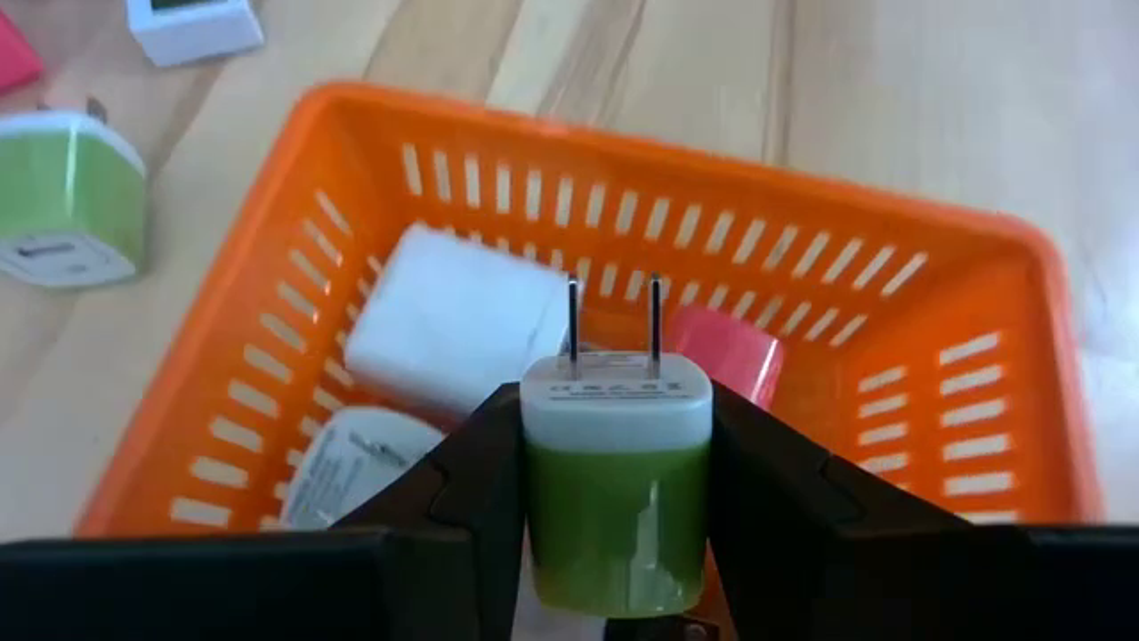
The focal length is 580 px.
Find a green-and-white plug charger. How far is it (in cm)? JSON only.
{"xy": [614, 467], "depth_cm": 8.3}
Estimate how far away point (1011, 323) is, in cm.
11.4
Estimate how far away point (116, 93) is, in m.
0.185
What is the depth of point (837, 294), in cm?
13.7
